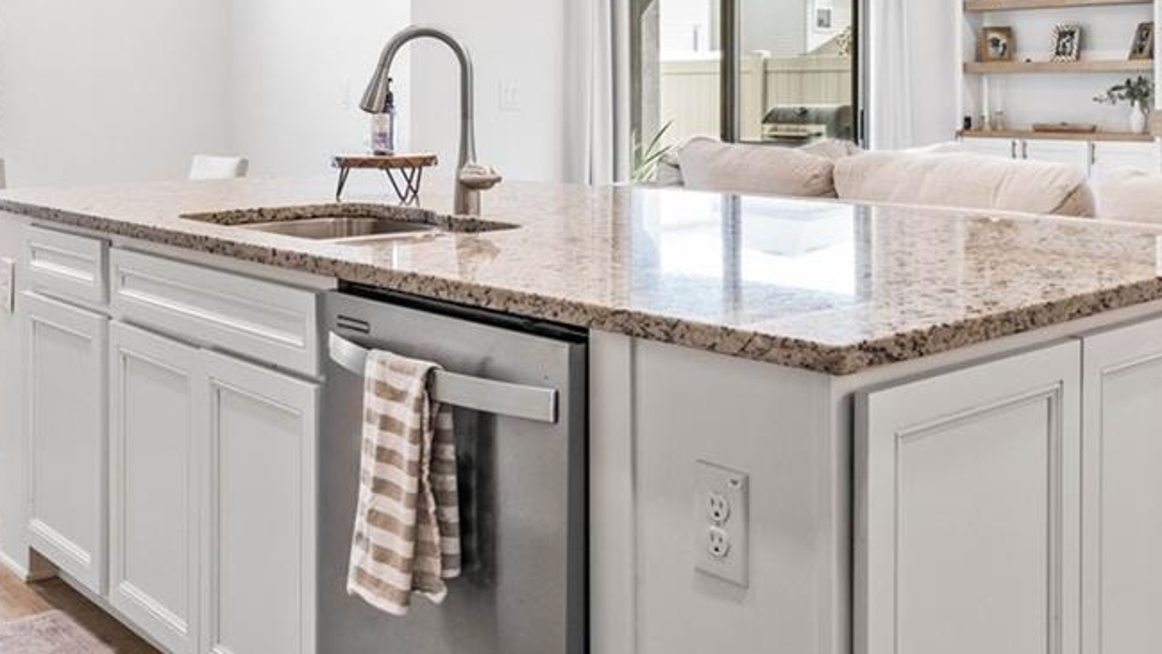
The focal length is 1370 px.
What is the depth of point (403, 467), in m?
1.85
